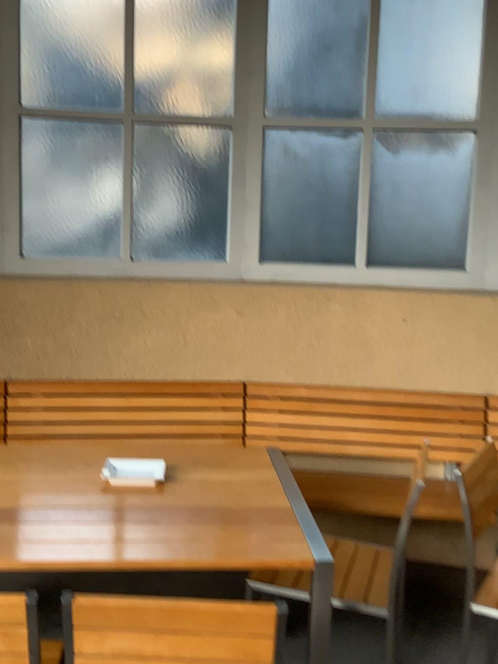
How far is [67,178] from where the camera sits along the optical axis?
3618mm

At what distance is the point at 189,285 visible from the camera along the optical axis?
3.64 m

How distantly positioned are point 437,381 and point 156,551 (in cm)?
199

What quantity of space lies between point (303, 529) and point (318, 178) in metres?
2.00

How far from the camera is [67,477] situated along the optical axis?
2486 mm

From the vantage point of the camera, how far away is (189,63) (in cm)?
360

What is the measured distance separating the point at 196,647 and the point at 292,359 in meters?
2.09

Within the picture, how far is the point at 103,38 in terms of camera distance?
3503 millimetres

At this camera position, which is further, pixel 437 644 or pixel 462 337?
pixel 462 337

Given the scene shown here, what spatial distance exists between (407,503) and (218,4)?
95.2 inches

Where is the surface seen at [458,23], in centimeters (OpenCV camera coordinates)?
(97, -142, 355)

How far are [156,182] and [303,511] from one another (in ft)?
6.38

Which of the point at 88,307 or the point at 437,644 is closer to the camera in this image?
the point at 437,644

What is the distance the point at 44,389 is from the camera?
11.6 ft

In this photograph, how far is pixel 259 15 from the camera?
11.6 ft

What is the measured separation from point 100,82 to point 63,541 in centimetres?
229

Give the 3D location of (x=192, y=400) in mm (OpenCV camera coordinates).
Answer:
(-259, 313, 3628)

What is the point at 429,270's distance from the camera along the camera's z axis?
372cm

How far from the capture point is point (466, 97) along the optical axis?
3.61 meters

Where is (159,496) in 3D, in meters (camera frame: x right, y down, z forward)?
(-0.27, 0.49, 2.36)
